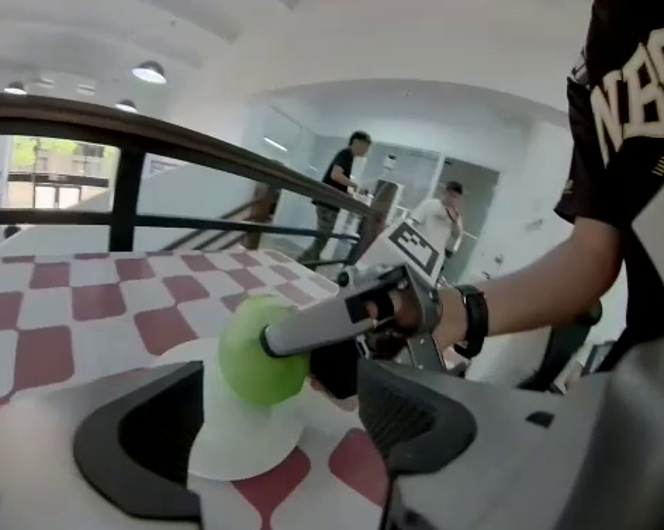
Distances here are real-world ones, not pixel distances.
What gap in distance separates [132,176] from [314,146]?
4338 mm

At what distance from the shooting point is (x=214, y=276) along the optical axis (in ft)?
1.17

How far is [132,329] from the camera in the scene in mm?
166

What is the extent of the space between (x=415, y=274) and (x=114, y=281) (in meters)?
0.38

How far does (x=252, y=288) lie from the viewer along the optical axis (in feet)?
1.23

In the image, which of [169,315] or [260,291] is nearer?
[169,315]

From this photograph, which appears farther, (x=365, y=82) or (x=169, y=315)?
(x=365, y=82)

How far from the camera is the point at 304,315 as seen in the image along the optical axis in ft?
0.41

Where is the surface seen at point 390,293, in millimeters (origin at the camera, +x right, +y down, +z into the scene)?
(45, 21, 163)

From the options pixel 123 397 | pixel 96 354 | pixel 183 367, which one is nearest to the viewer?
pixel 123 397

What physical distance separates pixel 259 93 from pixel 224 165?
2779mm

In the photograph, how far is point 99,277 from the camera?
197 mm

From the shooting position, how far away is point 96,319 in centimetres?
14.4

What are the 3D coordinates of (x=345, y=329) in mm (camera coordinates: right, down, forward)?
(9, 40, 129)

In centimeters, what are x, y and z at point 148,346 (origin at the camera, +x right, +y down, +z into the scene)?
(-18.6, 8.9, 16.2)

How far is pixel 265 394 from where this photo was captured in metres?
0.13

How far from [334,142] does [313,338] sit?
4432 mm

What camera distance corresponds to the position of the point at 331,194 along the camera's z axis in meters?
0.96

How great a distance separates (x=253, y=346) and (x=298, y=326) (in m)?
0.03

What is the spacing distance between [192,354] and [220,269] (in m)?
0.25

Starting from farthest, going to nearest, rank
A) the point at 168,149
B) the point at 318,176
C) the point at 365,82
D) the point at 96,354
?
the point at 318,176 → the point at 365,82 → the point at 168,149 → the point at 96,354

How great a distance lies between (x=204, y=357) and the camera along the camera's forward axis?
0.18m

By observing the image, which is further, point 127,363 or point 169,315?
point 169,315
